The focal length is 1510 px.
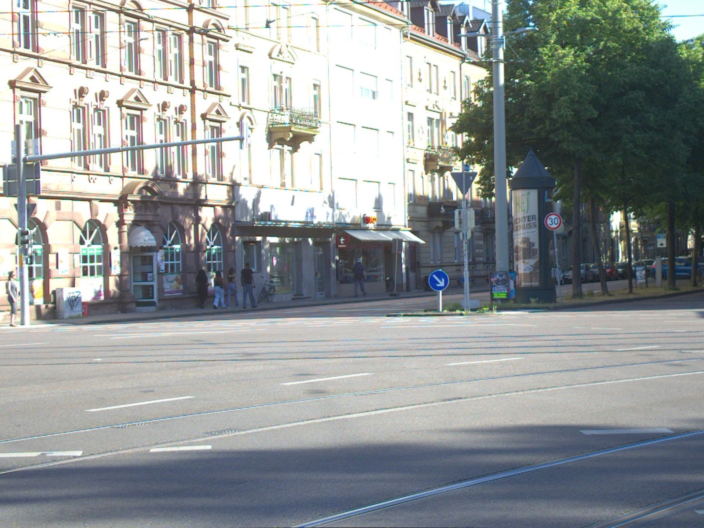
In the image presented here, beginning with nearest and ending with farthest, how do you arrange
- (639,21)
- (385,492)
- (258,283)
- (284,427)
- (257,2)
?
(385,492) < (284,427) < (639,21) < (258,283) < (257,2)

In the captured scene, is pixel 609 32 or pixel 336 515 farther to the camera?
pixel 609 32

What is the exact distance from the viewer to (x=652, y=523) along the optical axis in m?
8.26

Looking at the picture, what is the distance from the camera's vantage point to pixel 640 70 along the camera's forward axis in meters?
55.2

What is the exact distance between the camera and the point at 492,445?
37.3 feet

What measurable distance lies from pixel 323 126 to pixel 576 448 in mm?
59911

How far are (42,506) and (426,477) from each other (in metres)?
2.53

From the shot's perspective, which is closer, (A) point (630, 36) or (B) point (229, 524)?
(B) point (229, 524)

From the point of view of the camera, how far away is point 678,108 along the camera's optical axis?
186 feet

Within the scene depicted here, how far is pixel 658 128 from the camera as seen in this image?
5637 centimetres

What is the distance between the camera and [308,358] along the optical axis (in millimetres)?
22006

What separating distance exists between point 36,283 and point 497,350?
1087 inches

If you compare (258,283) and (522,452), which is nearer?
(522,452)

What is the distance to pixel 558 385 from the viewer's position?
1633 cm

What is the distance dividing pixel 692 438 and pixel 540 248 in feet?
136

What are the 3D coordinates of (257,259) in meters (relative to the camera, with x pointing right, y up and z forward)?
(-4.15, 0.19, 66.33)

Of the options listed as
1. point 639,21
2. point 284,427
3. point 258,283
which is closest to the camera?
point 284,427

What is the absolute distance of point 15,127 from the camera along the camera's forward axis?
49.6m

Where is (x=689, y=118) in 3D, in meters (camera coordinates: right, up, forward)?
(12.60, 5.41, 56.28)

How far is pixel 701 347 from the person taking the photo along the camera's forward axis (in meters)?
21.8

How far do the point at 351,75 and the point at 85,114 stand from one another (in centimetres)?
2528

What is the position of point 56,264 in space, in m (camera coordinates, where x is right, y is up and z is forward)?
(-10.25, -0.01, 52.23)

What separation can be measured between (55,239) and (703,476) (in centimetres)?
4432
